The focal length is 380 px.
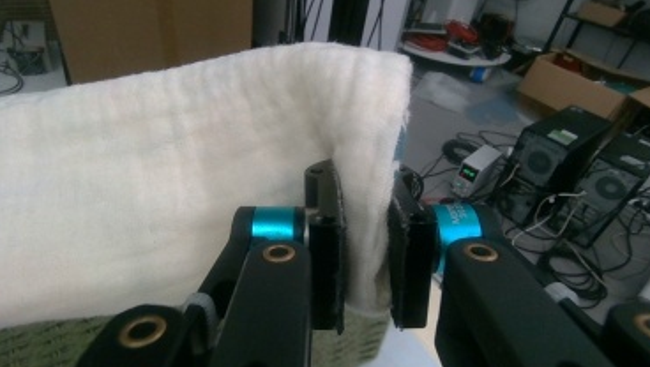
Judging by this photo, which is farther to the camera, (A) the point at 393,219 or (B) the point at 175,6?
(B) the point at 175,6

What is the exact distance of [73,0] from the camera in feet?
4.332

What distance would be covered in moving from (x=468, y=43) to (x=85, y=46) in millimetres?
2231

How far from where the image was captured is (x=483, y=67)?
257.5 cm

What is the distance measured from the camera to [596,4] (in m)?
2.417

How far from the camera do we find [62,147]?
15.4 cm

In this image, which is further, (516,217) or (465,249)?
(516,217)

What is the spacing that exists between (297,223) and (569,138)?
4.934 feet

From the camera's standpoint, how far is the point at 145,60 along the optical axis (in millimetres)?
1566

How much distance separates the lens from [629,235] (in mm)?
1548

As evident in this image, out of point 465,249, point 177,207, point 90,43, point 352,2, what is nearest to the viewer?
point 465,249

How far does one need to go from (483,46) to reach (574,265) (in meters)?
1.762

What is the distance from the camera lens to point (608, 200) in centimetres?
131.7

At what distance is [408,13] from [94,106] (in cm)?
281.4

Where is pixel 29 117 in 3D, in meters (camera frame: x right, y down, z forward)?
(-0.125, -0.028, 0.158)

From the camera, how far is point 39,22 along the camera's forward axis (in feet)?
6.061

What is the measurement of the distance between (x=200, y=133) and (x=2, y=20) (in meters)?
2.353

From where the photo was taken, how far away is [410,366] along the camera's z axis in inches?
12.28

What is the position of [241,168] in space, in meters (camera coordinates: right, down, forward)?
(-0.033, -0.006, 0.148)

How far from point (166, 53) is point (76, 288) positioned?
1.685 metres

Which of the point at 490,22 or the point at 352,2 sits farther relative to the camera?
the point at 490,22

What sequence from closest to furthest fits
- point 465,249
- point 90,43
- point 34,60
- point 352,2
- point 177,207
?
point 465,249
point 177,207
point 352,2
point 90,43
point 34,60

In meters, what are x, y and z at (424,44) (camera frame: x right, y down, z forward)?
(0.671, -0.935, 2.587)
